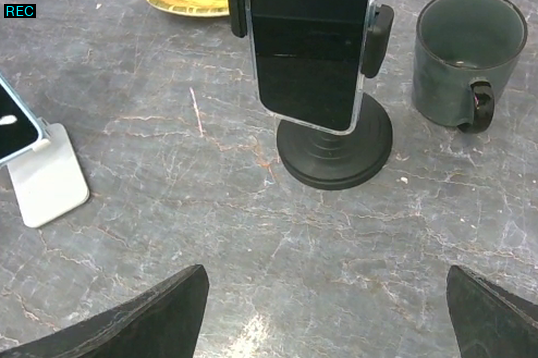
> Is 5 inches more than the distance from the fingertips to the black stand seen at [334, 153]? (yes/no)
No
